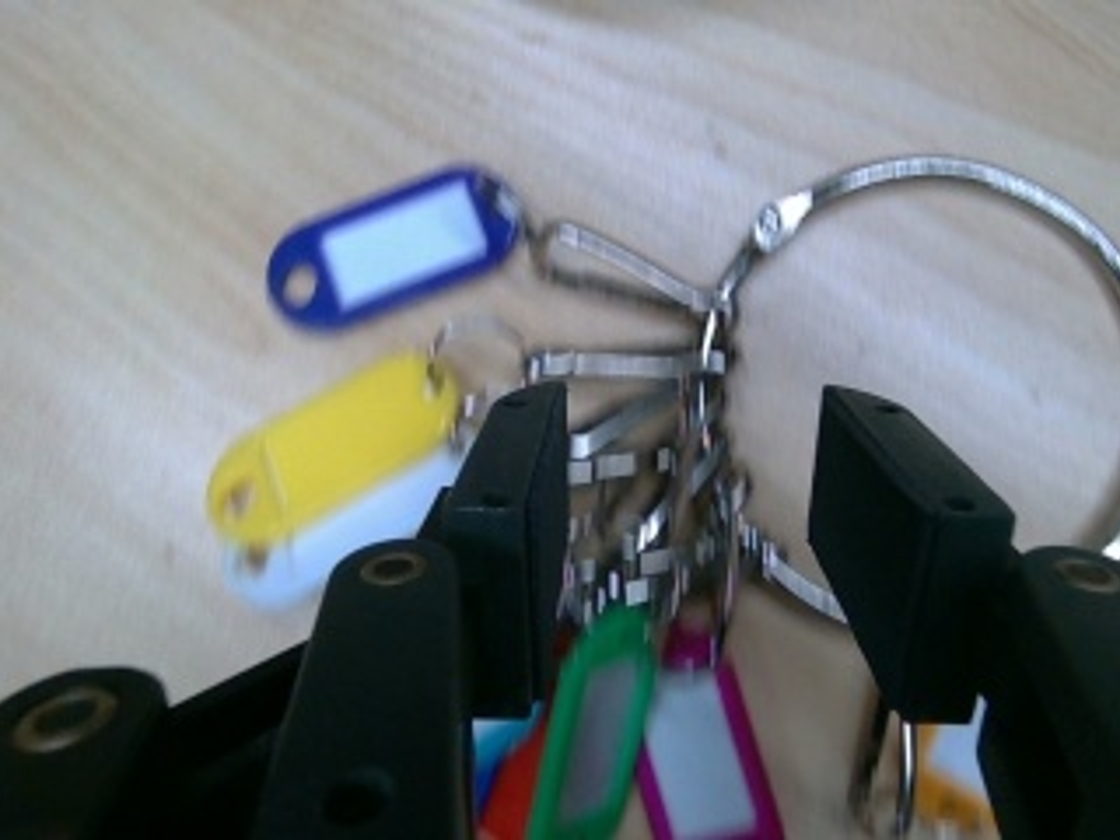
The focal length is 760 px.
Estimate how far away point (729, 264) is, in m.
0.143
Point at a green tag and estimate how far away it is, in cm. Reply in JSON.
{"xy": [600, 705], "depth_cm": 11.8}
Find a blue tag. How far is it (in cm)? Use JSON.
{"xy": [421, 236], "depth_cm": 13.9}
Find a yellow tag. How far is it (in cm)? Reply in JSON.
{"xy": [376, 425], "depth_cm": 13.2}
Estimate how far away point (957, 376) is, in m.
0.141
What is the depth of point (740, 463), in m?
0.138
